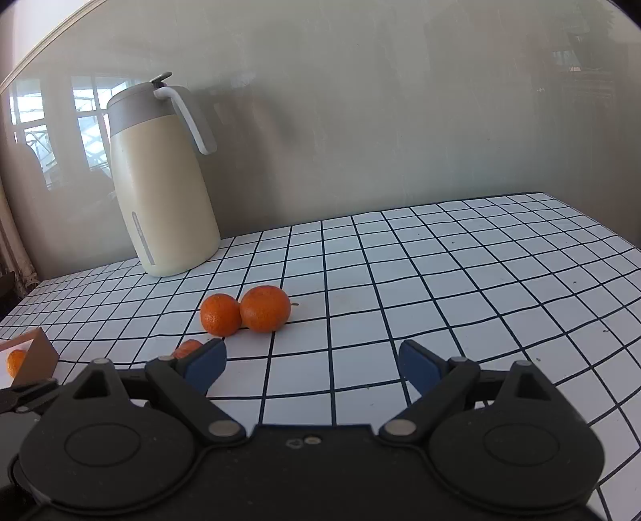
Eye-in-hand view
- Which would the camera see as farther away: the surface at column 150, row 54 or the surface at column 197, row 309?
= surface at column 150, row 54
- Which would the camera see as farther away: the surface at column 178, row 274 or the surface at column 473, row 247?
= surface at column 178, row 274
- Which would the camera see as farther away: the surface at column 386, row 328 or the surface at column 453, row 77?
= surface at column 453, row 77
